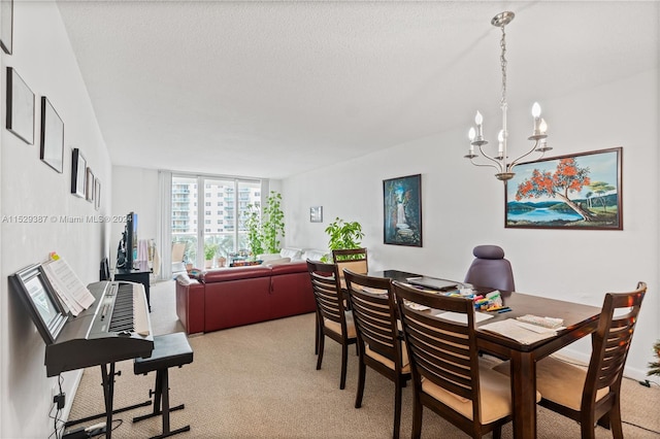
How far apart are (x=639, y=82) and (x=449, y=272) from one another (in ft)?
8.59

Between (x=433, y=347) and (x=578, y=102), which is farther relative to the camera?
(x=578, y=102)

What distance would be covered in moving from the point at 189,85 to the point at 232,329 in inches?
108

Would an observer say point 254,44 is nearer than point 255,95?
Yes

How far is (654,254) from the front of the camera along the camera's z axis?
8.44ft

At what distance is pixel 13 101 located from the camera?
114 cm

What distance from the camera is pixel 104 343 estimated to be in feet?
4.07

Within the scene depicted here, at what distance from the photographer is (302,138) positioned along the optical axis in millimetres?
4574

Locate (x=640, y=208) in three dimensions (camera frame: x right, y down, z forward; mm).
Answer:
(2601, -91, 2629)

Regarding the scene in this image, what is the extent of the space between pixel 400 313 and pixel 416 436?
26.8 inches

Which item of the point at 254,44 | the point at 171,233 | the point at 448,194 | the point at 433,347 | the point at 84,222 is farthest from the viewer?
the point at 171,233

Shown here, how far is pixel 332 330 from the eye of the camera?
8.87 feet

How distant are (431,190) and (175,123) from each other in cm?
345

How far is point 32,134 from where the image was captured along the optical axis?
4.42 feet

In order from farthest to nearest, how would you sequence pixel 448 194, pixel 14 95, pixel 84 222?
pixel 448 194 → pixel 84 222 → pixel 14 95

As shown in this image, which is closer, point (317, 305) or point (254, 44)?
point (254, 44)

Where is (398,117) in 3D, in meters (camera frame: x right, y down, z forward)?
(0.81, -1.20, 3.70)

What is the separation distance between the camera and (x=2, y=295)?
108cm

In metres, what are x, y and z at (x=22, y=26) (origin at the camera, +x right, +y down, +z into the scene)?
(-1.27, -0.80, 1.29)

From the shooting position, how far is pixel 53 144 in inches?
65.9

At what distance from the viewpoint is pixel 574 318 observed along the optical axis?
5.77 feet

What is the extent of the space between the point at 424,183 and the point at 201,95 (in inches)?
121

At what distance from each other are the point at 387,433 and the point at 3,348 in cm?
193
